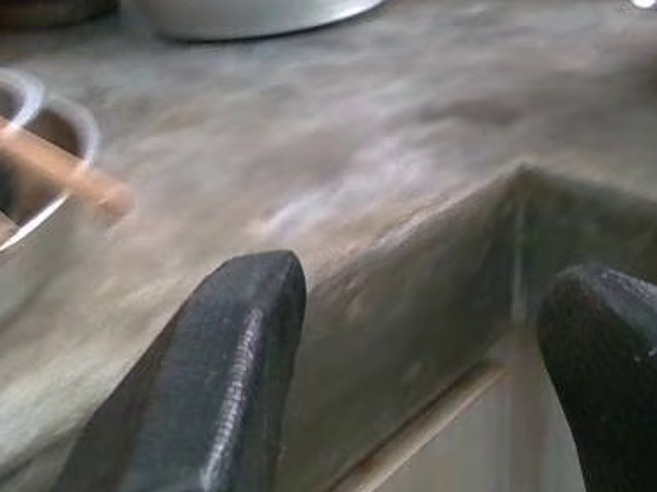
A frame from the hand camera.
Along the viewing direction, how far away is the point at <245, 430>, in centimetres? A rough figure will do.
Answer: I'd estimate 6 centimetres.
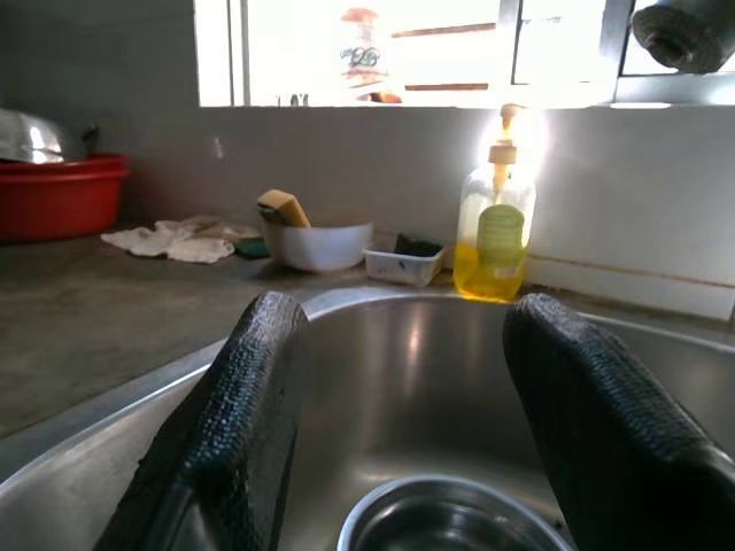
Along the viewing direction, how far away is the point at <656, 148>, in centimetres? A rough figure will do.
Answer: I'd estimate 43 centimetres.
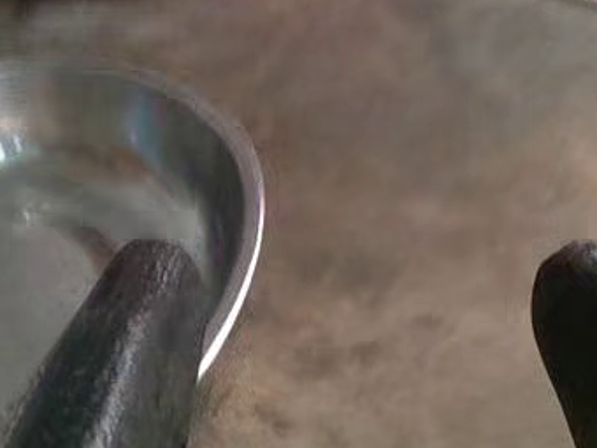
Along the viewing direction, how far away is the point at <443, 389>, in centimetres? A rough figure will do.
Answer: I'd estimate 16 centimetres.
